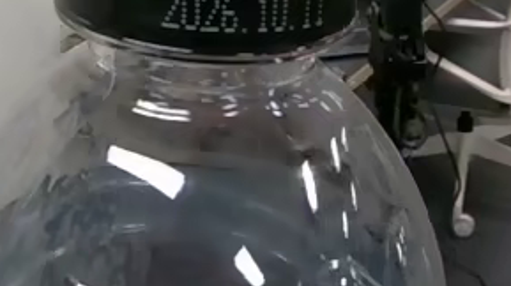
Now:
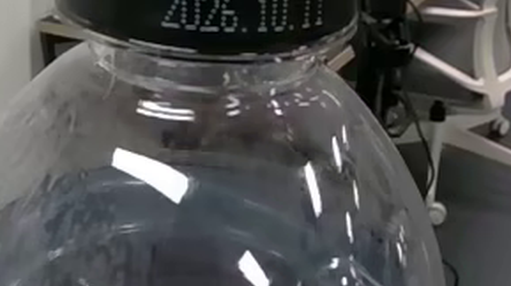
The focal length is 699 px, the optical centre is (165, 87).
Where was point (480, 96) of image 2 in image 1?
[506, 106]
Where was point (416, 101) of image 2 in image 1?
[441, 112]
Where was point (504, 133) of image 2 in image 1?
out of view
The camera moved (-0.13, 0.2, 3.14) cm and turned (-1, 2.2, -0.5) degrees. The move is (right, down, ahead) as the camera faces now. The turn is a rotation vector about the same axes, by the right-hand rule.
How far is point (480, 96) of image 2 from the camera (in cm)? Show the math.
Same point in image 1: (506, 106)
Lens distortion: small
With the camera's turn undone = (506, 106) rotated by (1, -2.2, 0.5) degrees = (473, 96)
Disparity in x = 473 - 480 = -7 px, too small to triangulate
Depth ≈ 195.5 cm
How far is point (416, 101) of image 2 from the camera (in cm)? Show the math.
Same point in image 1: (441, 112)
Lens distortion: small
With the camera's turn undone = (441, 112) rotated by (1, -2.2, 0.5) degrees = (410, 102)
Disparity in x = 410 - 416 = -6 px, too small to triangulate
Depth ≈ 230.0 cm
